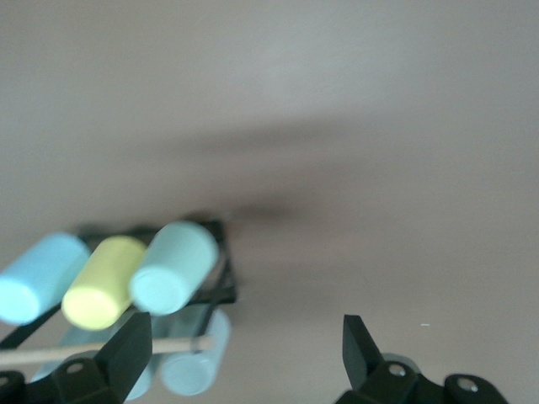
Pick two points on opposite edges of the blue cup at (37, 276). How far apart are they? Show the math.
Actual size ≈ 7.0 cm
Edges: (21, 255), (58, 303)
Size in the image = √((58 - 21)² + (303 - 255)²) = 61 px
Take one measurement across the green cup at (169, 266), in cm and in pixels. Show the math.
Actual size ≈ 6.9 cm
Edges: (146, 251), (200, 287)
Size in the image = √((200 - 146)² + (287 - 251)²) = 65 px
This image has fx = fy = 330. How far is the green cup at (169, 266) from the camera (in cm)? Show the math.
Distance = focal length × actual size / size in the image = 330 × 6.9 / 65 = 35.0 cm
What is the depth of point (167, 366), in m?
0.370
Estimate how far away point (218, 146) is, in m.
0.430
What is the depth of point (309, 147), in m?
0.426
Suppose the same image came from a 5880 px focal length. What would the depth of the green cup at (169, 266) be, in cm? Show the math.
Distance = focal length × actual size / size in the image = 5880 × 6.9 / 65 = 624.2 cm
